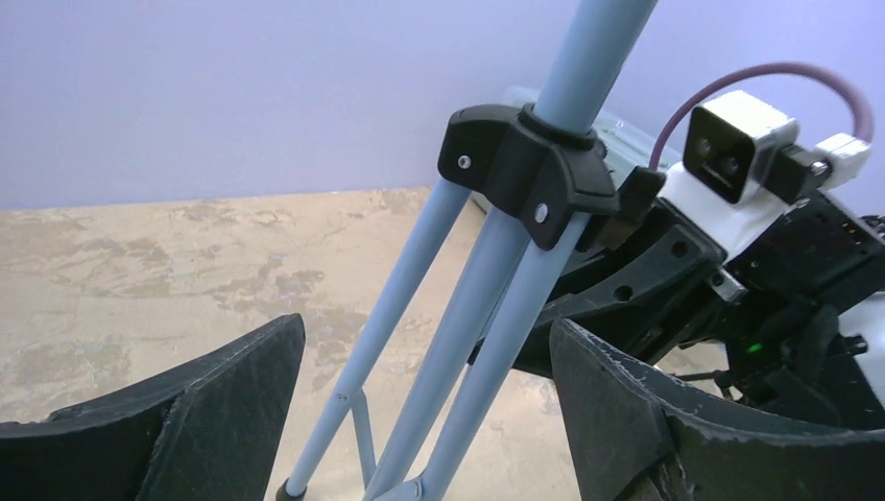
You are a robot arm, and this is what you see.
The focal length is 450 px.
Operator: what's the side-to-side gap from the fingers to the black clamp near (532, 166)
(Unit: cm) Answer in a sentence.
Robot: That's 3.4 cm to the right.
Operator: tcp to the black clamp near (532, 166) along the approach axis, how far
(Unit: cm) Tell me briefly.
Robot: Close to 3.5 cm.
